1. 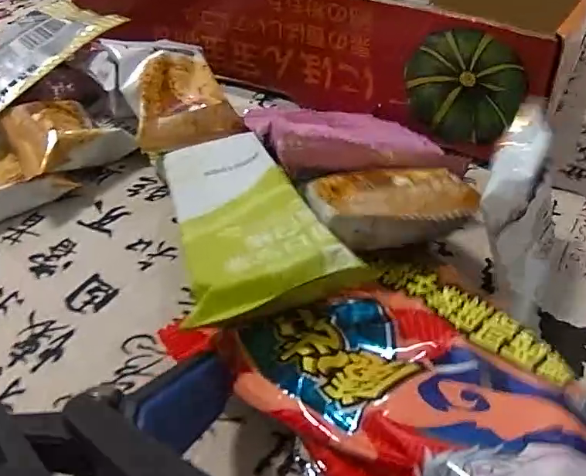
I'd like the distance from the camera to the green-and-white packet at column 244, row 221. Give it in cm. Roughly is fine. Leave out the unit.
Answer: 18
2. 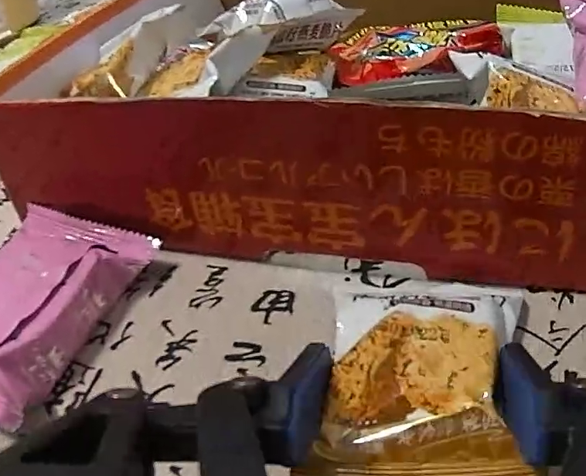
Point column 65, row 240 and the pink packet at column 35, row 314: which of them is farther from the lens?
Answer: point column 65, row 240
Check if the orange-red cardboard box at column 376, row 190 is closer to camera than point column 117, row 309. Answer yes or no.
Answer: yes
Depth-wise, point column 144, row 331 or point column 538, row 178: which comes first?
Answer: point column 538, row 178
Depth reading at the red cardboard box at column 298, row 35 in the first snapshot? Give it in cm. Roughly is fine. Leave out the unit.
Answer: 28
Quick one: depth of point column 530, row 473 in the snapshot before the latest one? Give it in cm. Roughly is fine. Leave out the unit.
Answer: 10
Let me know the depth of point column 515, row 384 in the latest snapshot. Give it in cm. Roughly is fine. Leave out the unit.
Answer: 11
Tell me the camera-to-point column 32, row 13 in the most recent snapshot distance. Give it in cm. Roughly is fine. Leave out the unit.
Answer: 58
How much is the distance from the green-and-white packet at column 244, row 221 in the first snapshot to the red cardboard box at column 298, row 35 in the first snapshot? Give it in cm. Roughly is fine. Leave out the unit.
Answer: 13
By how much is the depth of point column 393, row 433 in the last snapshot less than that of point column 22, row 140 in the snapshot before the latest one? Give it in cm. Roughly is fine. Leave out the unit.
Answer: 13
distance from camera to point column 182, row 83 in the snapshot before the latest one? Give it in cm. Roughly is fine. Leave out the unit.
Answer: 27
